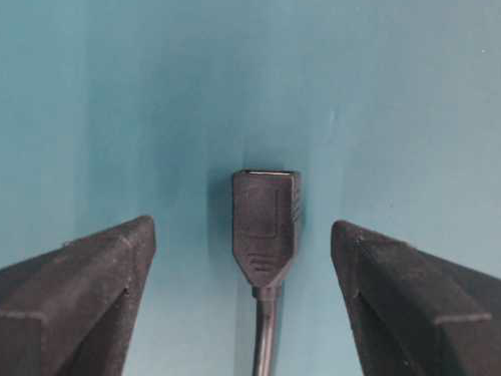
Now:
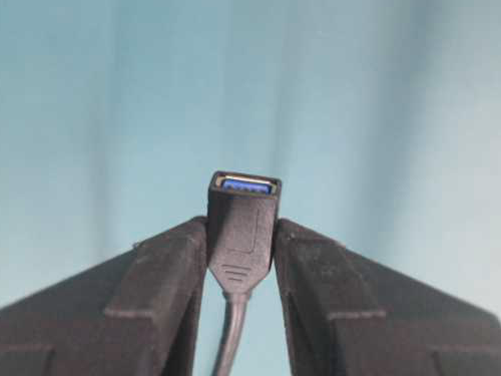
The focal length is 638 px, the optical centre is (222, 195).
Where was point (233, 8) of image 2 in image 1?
[378, 26]
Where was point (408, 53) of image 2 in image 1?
out of view
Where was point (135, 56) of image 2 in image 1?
[260, 89]
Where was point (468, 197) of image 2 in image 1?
out of view
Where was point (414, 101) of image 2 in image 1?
out of view
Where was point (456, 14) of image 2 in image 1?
out of view
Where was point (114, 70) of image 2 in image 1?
[236, 107]
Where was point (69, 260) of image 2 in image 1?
[183, 337]
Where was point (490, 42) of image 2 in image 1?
out of view
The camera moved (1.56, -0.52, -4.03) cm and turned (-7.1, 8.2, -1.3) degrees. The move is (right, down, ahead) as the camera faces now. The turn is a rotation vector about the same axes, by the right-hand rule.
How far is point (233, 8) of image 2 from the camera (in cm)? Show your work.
In image 1: (378, 26)
Lens distortion: small
Without the rotation = (378, 26) rotated by (7.1, -8.2, 1.3) degrees = (293, -54)
Shift in y = -54 - 8 = -62 px
Pixels from centre = -54 - 195 = -249 px
Depth = (focal length · move down - pixels from centre · move ahead) / shift = (638 · (-0.52) - (-249) · (-4.03)) / (-62) = (-331.76 - 1003.47) / (-62) = -1335.23 / (-62) = 21.5 cm
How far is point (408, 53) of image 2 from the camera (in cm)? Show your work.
In image 1: out of view, so can't triangulate
Depth ≈ 22.7 cm
